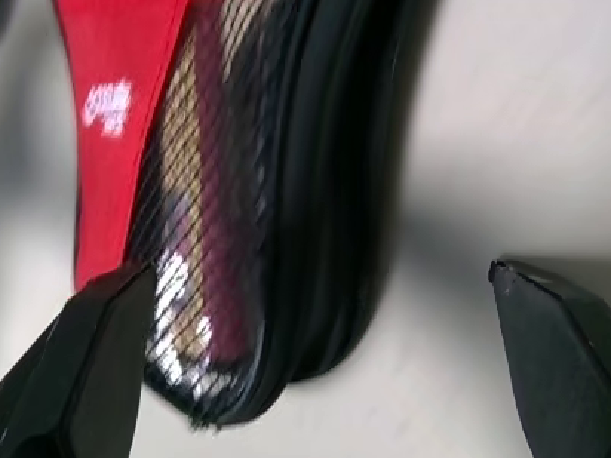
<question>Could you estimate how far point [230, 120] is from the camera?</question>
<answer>~5.6 inches</answer>
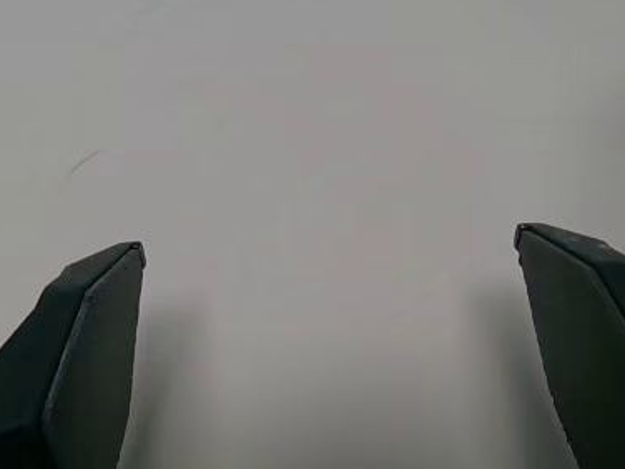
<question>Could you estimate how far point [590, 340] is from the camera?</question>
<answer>~3.8 inches</answer>
